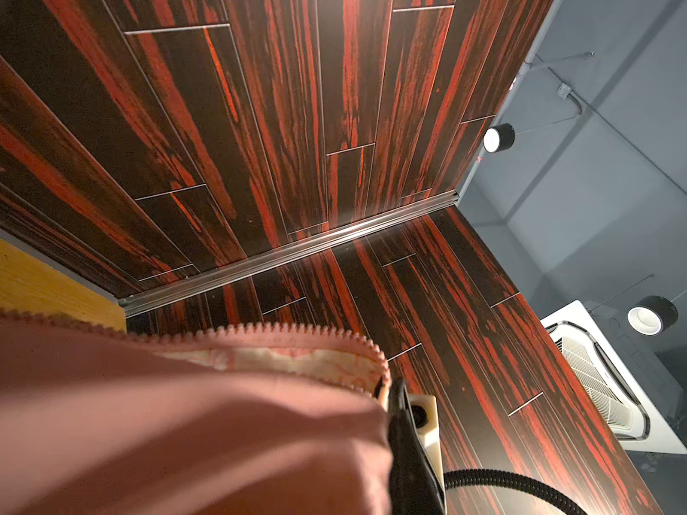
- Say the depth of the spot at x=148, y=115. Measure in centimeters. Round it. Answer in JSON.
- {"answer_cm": 44}
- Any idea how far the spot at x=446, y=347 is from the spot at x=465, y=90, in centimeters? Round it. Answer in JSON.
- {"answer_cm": 56}
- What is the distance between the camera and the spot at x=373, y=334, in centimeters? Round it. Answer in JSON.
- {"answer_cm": 72}
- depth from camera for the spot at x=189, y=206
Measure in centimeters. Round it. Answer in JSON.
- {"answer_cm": 59}
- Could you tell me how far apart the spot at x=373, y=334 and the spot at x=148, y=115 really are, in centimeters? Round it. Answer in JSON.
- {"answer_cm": 57}
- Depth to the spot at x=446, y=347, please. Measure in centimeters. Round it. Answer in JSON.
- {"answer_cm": 70}
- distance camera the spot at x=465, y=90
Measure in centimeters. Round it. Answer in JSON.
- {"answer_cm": 59}
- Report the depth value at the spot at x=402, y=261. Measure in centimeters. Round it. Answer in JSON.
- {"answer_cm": 82}
